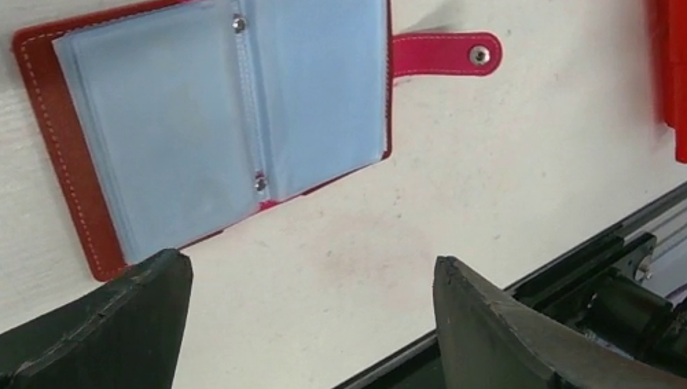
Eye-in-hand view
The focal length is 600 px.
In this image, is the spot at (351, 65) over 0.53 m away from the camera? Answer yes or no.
no

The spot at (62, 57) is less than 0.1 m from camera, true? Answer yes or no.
no

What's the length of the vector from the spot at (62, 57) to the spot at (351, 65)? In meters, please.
0.123

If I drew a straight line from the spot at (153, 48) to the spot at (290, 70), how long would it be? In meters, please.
0.062

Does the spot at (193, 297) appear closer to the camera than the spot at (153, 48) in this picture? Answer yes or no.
no

